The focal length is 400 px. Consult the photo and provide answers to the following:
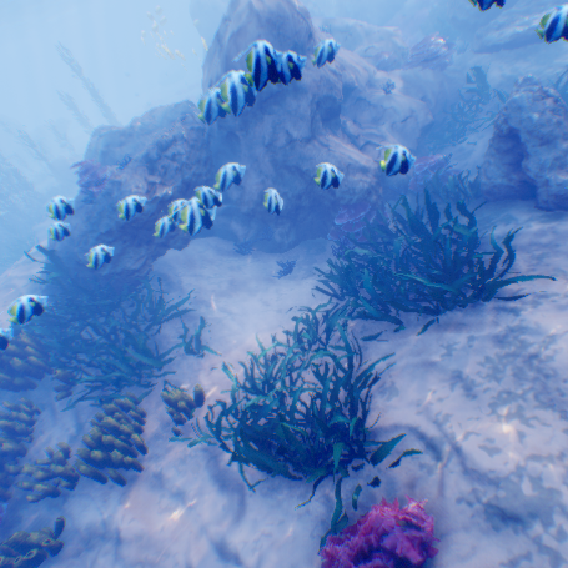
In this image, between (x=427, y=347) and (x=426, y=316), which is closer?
(x=427, y=347)

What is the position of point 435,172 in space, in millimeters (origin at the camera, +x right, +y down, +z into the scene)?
(4053, -2966, 10246)

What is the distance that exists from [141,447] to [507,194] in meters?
8.79

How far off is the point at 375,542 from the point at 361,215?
695 cm

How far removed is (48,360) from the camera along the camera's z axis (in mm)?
8780

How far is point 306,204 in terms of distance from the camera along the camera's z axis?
10531mm

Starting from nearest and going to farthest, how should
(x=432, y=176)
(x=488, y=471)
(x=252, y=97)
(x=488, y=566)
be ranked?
(x=488, y=566) → (x=488, y=471) → (x=252, y=97) → (x=432, y=176)

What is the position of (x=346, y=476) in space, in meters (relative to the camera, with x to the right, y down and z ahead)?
(0.86, 2.58, 5.38)

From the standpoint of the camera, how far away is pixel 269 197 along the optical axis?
23.0 ft

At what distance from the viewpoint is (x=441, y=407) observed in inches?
216

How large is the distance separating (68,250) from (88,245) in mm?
2023

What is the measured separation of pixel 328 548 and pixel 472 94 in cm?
1349

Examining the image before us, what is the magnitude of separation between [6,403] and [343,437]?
22.2ft

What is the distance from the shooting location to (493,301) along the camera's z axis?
6322 mm

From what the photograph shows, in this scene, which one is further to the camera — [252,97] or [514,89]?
[514,89]

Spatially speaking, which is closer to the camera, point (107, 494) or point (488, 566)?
point (488, 566)

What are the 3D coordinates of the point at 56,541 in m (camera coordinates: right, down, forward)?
(-3.44, 3.94, 6.58)

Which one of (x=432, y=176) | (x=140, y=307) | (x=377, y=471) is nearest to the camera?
(x=377, y=471)

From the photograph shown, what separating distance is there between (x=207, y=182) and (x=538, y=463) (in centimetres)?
860

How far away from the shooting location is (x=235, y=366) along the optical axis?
845 cm

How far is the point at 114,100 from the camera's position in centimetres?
7405

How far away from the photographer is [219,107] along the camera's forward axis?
779 cm

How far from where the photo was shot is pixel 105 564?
6303 millimetres
